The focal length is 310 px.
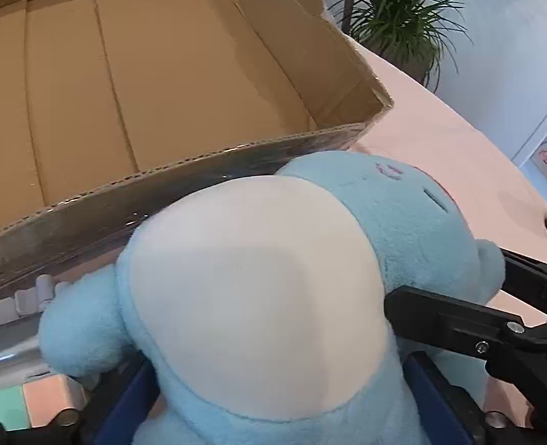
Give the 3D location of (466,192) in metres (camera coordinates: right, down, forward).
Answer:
(0.300, -0.055, 0.428)

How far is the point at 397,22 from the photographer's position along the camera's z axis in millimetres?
1169

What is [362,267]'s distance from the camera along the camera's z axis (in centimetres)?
12.2

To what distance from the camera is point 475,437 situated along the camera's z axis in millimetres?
58

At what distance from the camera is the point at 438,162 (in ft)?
1.502

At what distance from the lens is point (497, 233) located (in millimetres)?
388

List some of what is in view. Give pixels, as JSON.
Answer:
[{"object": "blue plush toy", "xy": [248, 328]}]

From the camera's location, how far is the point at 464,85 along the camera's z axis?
4.637 feet

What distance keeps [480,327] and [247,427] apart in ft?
0.307

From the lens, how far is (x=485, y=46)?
1.214 m

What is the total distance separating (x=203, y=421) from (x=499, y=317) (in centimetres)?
11.7

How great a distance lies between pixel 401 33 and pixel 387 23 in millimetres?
80

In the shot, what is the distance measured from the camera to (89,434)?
0.193 feet

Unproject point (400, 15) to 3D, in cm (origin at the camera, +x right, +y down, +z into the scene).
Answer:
(56.8, -97.4, 113.7)

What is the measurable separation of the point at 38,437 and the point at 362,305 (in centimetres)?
11.8
